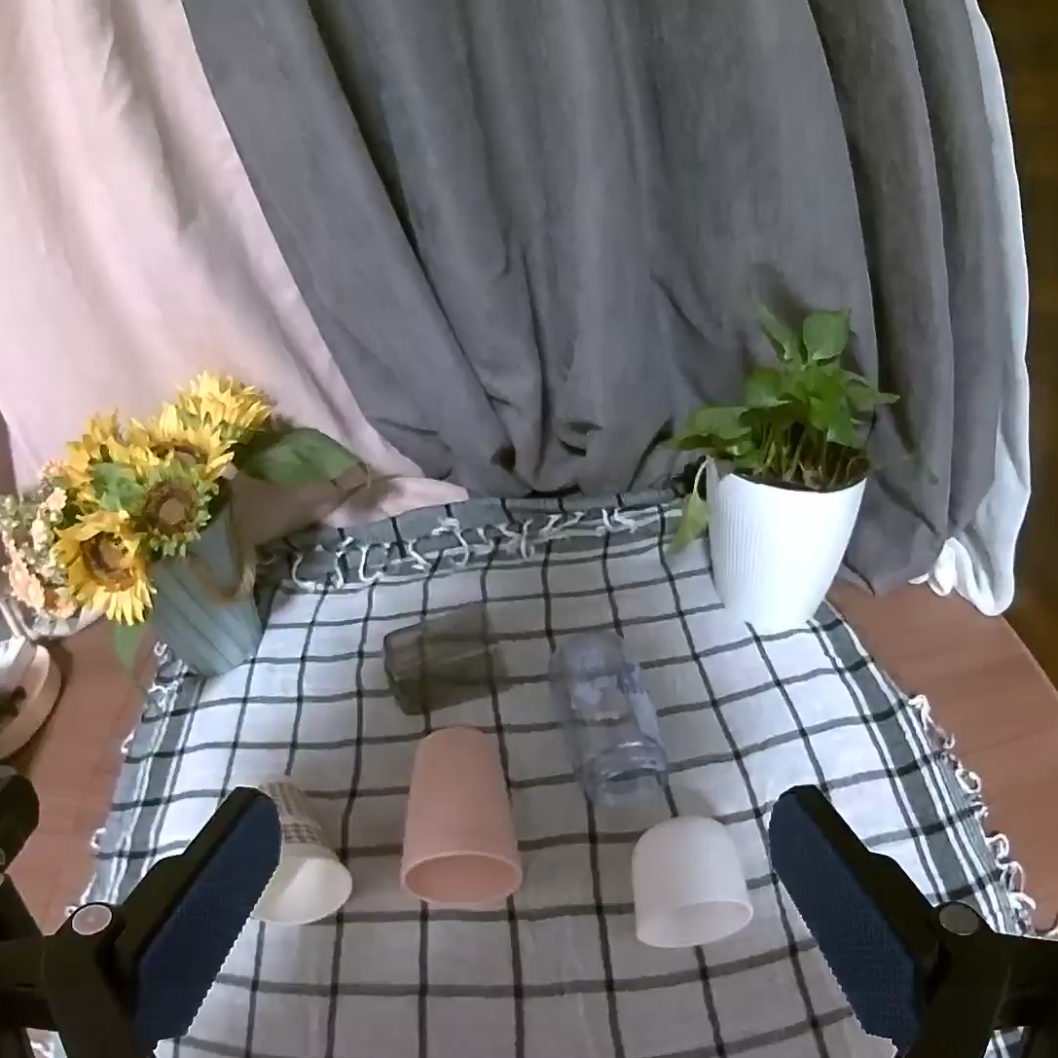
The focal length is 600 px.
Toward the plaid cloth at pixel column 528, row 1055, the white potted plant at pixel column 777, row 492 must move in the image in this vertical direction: down.
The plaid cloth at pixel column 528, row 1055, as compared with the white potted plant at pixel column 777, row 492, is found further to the left in the image.
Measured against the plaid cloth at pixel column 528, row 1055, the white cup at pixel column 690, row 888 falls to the right in the image.
